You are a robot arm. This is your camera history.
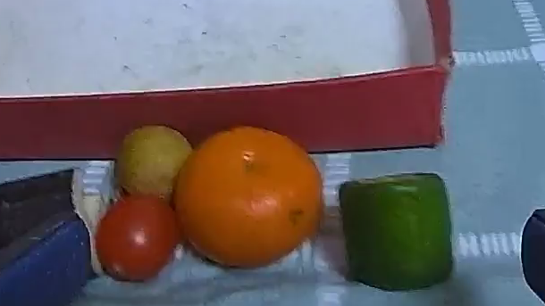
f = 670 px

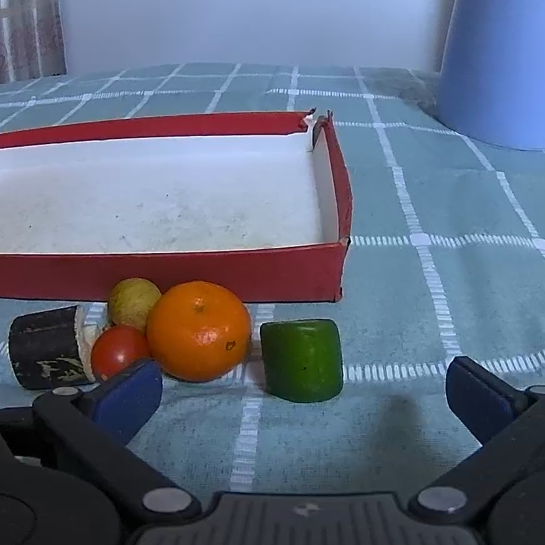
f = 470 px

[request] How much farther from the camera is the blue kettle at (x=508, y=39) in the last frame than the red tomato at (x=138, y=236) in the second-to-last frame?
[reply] 8.0 inches
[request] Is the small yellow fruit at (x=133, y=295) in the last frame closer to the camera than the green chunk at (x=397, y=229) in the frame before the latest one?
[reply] no
